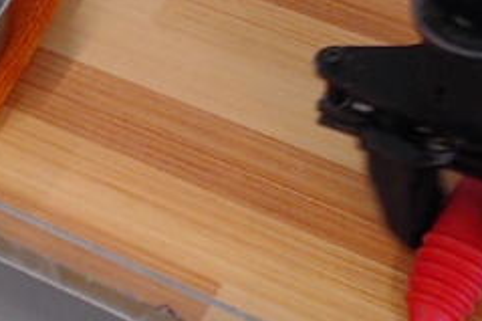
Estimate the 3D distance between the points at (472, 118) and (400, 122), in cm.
3.2
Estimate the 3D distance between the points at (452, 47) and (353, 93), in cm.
7.7
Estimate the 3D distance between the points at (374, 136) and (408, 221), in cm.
4.5
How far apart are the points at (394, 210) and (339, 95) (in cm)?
4.3
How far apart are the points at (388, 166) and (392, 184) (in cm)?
0.9
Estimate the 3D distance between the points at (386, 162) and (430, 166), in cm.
3.7
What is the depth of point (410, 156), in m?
0.38
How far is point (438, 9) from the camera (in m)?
0.33
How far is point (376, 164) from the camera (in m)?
0.38
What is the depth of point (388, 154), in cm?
37.4
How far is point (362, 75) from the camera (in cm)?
37.2
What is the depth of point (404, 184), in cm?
38.2
